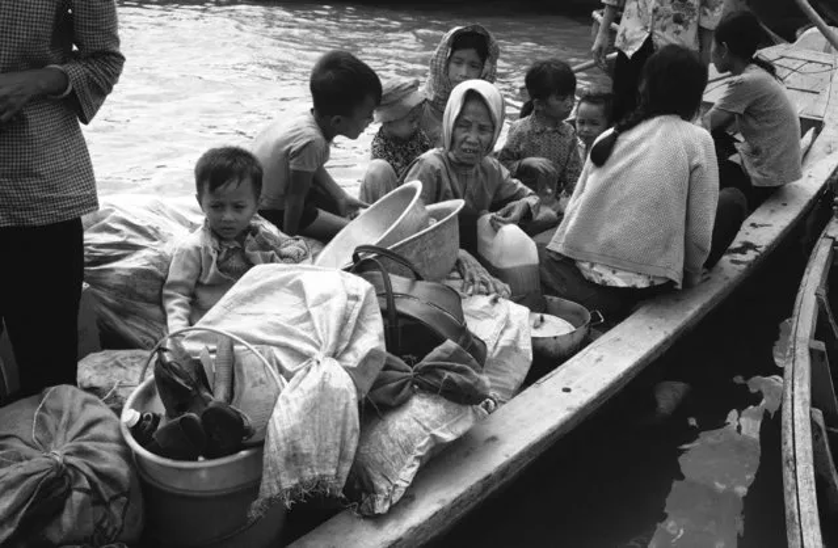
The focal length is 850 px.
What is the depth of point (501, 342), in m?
3.008
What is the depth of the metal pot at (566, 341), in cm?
332.4
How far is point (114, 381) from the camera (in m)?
2.561
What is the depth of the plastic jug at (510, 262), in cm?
360.0
